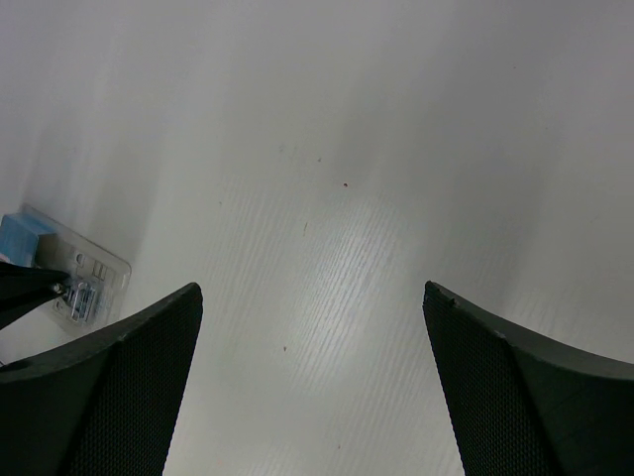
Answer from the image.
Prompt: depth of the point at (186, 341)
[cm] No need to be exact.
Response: 13 centimeters

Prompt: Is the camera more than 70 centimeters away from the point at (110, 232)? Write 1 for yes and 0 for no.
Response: 0

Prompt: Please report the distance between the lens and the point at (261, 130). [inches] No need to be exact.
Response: 13 inches

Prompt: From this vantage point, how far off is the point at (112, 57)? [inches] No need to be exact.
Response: 16 inches

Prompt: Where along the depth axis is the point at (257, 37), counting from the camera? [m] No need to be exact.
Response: 0.32 meters

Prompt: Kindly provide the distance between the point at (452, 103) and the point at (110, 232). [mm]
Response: 341 millimeters

